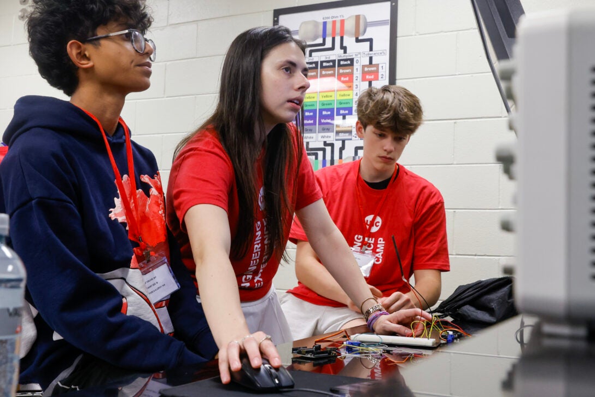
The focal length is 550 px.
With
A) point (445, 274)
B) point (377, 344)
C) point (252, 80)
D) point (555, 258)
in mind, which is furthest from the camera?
point (445, 274)

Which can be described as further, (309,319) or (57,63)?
(309,319)

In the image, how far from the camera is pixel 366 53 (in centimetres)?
281

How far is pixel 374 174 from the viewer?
2.20 meters

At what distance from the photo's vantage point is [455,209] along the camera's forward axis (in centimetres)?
261

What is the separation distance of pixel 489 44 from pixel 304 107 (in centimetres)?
217

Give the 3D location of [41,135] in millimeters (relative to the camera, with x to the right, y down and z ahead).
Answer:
(-528, -129, 1143)

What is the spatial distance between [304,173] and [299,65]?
298 millimetres

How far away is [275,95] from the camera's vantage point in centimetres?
136

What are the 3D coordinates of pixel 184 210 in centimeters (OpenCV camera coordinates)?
(-23, 2, 111)

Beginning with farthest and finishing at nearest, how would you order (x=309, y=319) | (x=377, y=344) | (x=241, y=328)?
(x=309, y=319)
(x=377, y=344)
(x=241, y=328)

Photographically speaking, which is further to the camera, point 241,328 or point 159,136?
point 159,136

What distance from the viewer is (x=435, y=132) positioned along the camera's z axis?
2.66 meters

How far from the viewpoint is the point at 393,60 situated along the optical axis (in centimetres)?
275

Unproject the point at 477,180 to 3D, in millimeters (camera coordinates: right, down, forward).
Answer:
(840, -83, 2580)

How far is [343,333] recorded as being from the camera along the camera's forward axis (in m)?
1.28

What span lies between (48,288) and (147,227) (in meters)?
0.29

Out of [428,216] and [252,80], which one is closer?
[252,80]

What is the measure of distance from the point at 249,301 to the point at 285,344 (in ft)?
1.06

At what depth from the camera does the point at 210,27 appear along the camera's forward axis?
10.6ft

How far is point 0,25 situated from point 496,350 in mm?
4015

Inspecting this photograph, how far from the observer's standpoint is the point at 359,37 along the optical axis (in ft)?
9.27

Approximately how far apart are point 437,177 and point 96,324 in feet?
6.42
